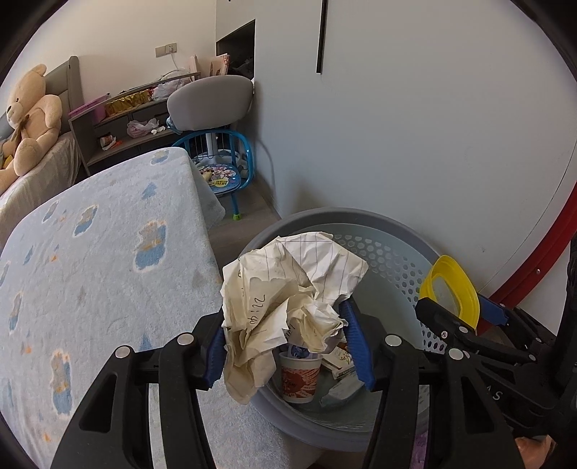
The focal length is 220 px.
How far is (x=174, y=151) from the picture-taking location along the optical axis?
44.6 centimetres

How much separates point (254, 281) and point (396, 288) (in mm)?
268

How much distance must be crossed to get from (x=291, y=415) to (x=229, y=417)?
0.191ft

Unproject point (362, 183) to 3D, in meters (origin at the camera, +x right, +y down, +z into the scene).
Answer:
(0.150, -0.129, 0.427)

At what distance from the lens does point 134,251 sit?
240 millimetres

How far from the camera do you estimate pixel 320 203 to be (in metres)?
0.610

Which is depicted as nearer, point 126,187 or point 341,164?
point 126,187

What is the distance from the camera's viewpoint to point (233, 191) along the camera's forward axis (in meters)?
0.834

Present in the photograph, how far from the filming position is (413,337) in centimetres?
25.9

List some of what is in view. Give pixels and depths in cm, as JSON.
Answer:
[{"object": "crumpled paper", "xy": [288, 299], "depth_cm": 10.0}, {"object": "grey basket", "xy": [378, 231], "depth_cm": 27.6}, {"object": "blue blanket", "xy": [101, 245], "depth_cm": 24.3}]

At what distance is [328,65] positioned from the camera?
1.185 feet

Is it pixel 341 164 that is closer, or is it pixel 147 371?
pixel 147 371

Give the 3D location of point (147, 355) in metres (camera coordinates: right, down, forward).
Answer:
(-0.058, 0.044, 0.069)

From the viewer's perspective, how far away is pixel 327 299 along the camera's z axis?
0.339 ft

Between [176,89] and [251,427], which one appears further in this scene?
[176,89]

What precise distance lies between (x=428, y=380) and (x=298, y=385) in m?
0.287

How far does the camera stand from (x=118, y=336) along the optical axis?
0.539 feet

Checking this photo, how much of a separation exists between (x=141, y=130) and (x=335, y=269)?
1355 mm
